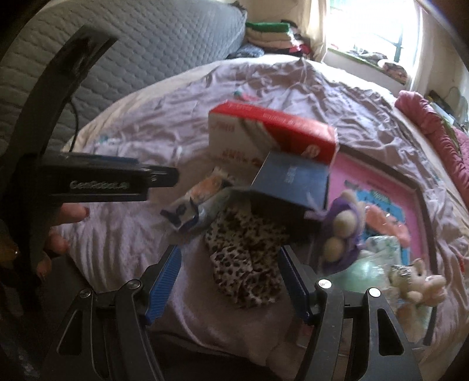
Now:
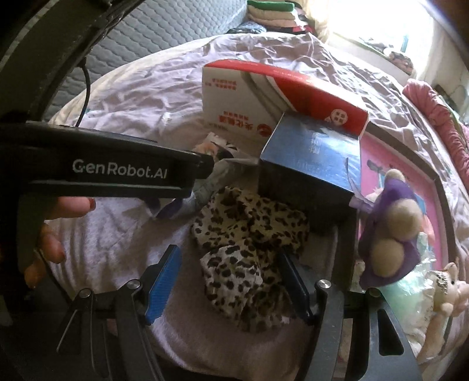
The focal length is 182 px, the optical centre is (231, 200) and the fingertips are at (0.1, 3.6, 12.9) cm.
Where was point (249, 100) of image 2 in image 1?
[244, 139]
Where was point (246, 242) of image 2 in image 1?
[241, 244]
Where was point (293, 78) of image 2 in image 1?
[278, 121]
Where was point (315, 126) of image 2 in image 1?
[293, 160]
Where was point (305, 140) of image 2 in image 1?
[284, 172]
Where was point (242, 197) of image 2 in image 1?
[239, 214]
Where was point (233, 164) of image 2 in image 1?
[233, 191]
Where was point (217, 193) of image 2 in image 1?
[222, 212]
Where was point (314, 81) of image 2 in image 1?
[295, 121]
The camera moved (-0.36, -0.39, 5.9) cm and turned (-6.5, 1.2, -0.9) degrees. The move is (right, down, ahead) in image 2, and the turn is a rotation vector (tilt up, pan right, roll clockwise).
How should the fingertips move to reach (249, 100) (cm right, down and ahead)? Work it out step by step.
Same point in image 1: (244, 139)
Lens distortion: too large to triangulate
Depth by eye: about 16.2 cm
Right of the camera: about 1.8 cm
Down from the camera: about -10.1 cm
From the fingertips = (right, down, depth) - fingertips = (1.8, -10.1, 16.2) - (0.1, 3.6, 12.9) = (1.7, -13.7, 3.3) cm
Between the fingers? no
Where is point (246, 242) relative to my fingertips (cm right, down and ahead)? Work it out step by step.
Same point in image 1: (241, 244)
Lens distortion: small
Without the rotation = (241, 244) rotated by (6.5, -1.2, 0.9) degrees = (236, 223)
Disparity in y = 223 - 242 = -19 px
Pixels from centre = 223 - 200 = 23 px
Depth = (focal length * move down - pixels from centre * move ahead) / disparity = (182 * (-0.39) - 23 * 5.9) / (-19) = (-70.98 - 135.7) / (-19) = -206.68 / (-19) = 10.9 cm
Right of the camera = (x - centre x) * depth / focal length = (246 - 231) * 10.9 / 182 = 0.9 cm
Down from the camera = (y - centre y) * depth / focal length = (242 - 200) * 10.9 / 182 = 2.5 cm
From the fingertips = (right, down, depth) - fingertips = (0.9, 2.5, 10.9) - (0.1, 3.6, 12.9) = (0.8, -1.1, -2.0) cm
Between the fingers? maybe
